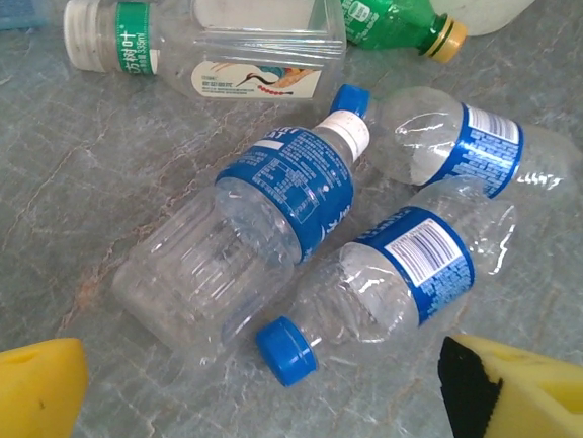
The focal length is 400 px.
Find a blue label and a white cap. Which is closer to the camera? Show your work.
Blue label: at (422, 246), depth: about 19.7 cm
White cap: at (80, 16), depth: about 22.5 cm
Compare the depths: 19.7 < 22.5
Closer: blue label
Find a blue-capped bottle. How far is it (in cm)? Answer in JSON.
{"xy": [388, 280], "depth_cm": 18.8}
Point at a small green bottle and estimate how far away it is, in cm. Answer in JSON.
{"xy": [391, 13], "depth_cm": 27.7}
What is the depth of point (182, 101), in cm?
26.4
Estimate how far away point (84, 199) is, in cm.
22.5
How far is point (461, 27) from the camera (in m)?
0.29
